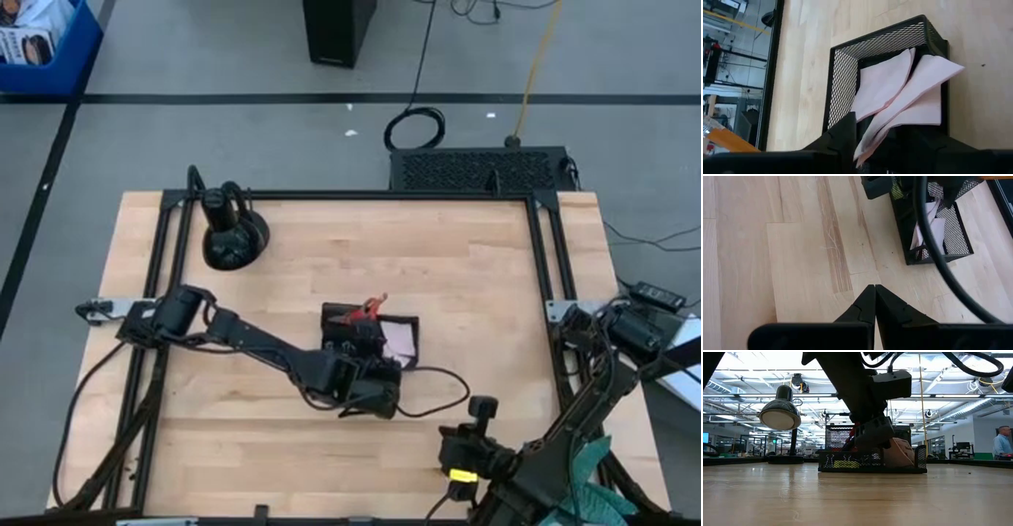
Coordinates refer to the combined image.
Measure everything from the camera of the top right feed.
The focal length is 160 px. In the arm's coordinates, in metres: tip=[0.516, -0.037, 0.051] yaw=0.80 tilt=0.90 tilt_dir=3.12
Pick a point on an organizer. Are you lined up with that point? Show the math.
Organizer: pixel (843, 82)
Spot straight below the gripper: (908, 120)
Offset right in the image ≈ -0.050 m
Offset up in the image ≈ 0.038 m
Image right, in the arm's axes = (cos(yaw), sin(yaw)) = (cos(0.80), sin(0.80)) = (0.697, 0.717)
Image up, in the arm's axes = (-sin(yaw), cos(yaw)) = (-0.717, 0.697)
Move = offset right × image right + offset up × image up = -0.050 × (0.697, 0.717) + 0.038 × (-0.717, 0.697) = (-0.062, -0.009) m
Target = tip + move = (0.516, -0.037) + (-0.062, -0.009) = (0.454, -0.046) m
Distance to move = √((-0.062)² + (-0.009)²) = 0.063 m
Lined up (within 0.02 m)? 0.063 ≥ 0.02, so no
